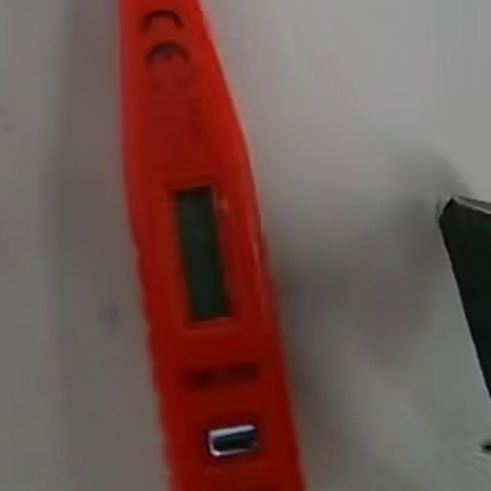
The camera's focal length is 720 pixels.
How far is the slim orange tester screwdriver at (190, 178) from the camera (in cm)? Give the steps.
Actual size ≈ 1.6 cm
Endpoints: (128, 188), (248, 169)
Size in the image = √((248 − 128)² + (188 − 169)²) = 121 px
Depth = focal length × actual size ÷ size in the image = 720 × 1.6 ÷ 121 = 9.5 cm
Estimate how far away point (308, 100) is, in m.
0.101
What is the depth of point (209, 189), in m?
0.092
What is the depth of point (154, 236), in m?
0.092
